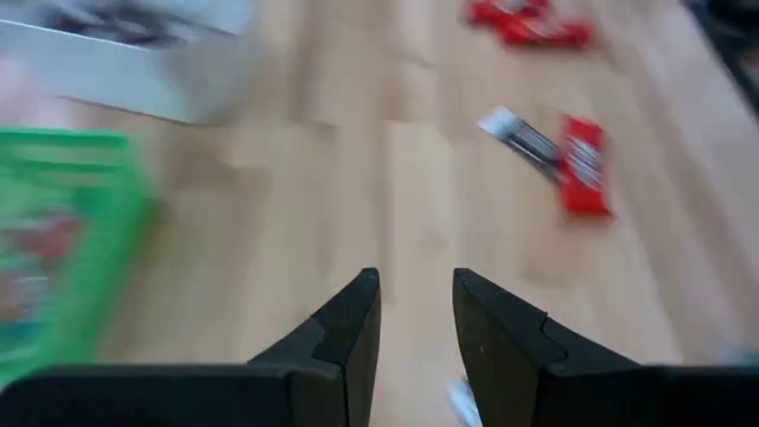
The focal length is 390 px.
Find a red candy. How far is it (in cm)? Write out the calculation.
Position in the image: (584, 179)
Opposite edges: (560, 168), (603, 164)
Apparent size = sqrt((603 - 560)^2 + (168 - 164)^2) = 43 px
True size: about 3.1 cm
Depth = focal length * true size / apparent size = 390 * 3.1 / 43 = 28.1 cm
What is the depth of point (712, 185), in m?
0.29
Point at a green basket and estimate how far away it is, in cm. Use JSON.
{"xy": [83, 164], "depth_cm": 26.5}
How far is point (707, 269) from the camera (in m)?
0.26
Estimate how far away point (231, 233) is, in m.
0.28
